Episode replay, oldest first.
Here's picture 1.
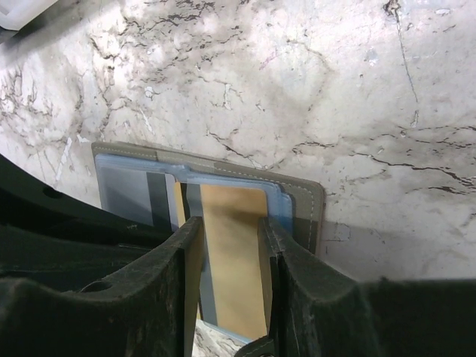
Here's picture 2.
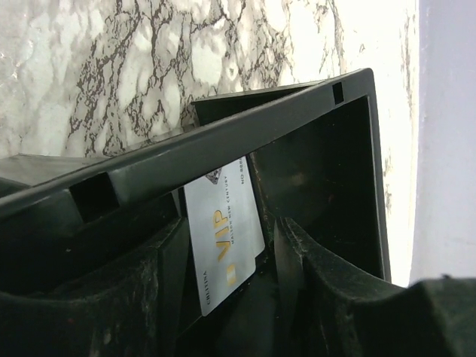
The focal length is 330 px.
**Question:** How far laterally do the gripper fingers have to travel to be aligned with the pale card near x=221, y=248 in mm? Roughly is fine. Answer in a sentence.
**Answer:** The left/right displacement of the pale card near x=221, y=248 relative to the tool tip is 7 mm left.

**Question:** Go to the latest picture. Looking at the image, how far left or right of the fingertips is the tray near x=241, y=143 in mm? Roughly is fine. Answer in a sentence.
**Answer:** Compared with the fingertips, the tray near x=241, y=143 sits off to the side by 5 mm right.

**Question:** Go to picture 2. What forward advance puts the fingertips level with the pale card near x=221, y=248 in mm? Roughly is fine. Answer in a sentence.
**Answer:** The remaining forward travel before the fingers are even with the pale card near x=221, y=248 is 7 mm.

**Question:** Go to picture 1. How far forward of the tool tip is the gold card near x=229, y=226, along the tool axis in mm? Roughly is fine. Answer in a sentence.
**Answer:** Depth-wise, along the approach, the gold card near x=229, y=226 lies in front of the fingers by 8 mm.

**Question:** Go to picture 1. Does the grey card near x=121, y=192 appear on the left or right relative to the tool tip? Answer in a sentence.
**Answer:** To reach the grey card near x=121, y=192, the hand has to go left.

